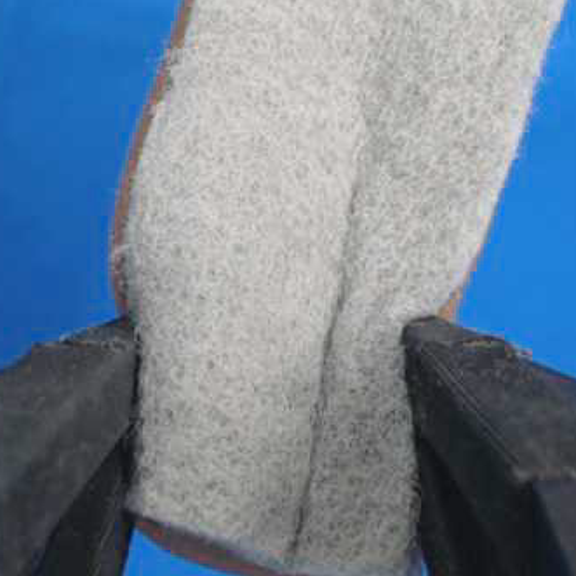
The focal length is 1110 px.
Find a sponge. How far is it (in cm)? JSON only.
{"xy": [322, 155], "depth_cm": 15.0}
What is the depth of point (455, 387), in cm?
12.4
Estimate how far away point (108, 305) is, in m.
0.28
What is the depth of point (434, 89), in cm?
15.1
